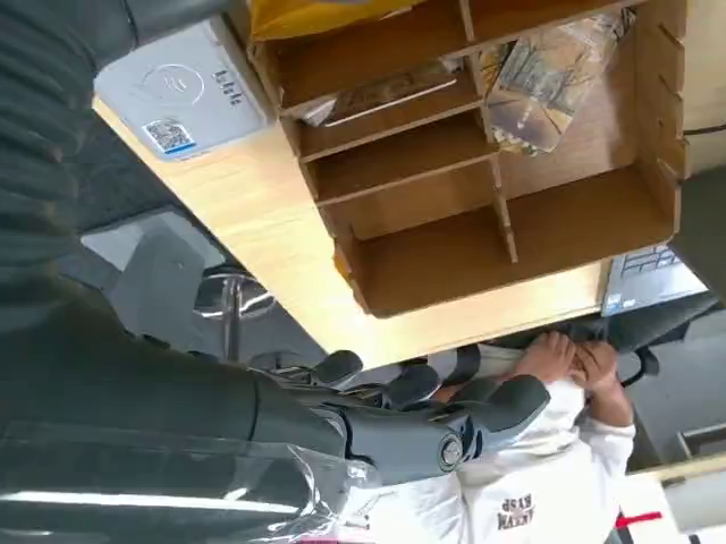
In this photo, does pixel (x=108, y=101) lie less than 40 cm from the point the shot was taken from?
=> Yes
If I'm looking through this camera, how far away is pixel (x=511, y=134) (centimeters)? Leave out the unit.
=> 29.5
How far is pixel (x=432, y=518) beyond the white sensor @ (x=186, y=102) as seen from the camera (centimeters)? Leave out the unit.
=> 62.7
